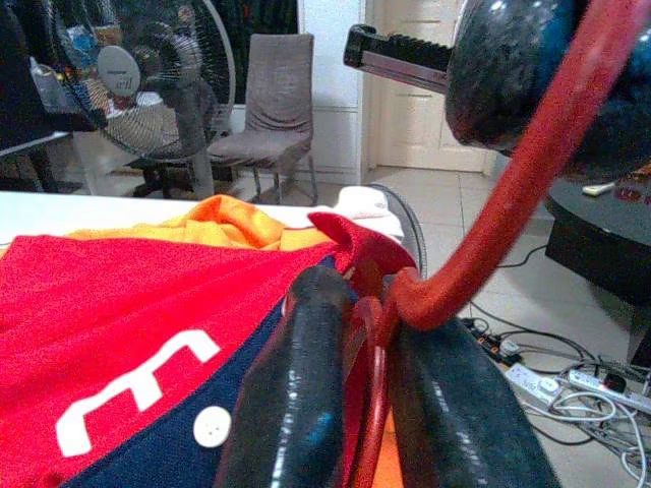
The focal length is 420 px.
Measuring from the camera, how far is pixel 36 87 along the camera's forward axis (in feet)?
3.050

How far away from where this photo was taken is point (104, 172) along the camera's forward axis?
1089 mm

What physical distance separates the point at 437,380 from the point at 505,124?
40 millimetres

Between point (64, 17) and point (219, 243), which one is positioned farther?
point (64, 17)

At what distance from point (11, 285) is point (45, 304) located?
56 millimetres

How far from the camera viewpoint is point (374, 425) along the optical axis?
2.87 inches

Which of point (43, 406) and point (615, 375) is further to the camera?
point (615, 375)

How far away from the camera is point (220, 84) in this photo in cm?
92.5

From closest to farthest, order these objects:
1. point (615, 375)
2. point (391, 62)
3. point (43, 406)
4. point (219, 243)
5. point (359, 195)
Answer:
point (391, 62)
point (43, 406)
point (219, 243)
point (359, 195)
point (615, 375)

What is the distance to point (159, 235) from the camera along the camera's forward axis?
368mm

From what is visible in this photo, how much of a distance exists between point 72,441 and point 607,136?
22.5cm

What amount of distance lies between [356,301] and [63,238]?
0.322 meters

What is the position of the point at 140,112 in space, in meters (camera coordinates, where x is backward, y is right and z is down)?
(-0.957, -0.437, -0.308)

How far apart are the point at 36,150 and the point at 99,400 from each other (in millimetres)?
974

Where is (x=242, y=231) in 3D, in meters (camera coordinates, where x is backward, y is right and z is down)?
(-0.383, -0.079, -0.012)

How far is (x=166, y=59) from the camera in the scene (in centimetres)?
89.9

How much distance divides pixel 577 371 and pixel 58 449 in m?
1.362

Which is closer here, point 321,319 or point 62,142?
point 321,319

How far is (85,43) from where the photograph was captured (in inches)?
34.44

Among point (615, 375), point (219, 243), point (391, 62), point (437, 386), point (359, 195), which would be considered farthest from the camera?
point (615, 375)

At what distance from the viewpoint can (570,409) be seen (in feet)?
3.571

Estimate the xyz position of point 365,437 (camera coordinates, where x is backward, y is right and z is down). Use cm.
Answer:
(-7.4, 0.7, 3.5)

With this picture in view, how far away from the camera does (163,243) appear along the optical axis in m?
0.305
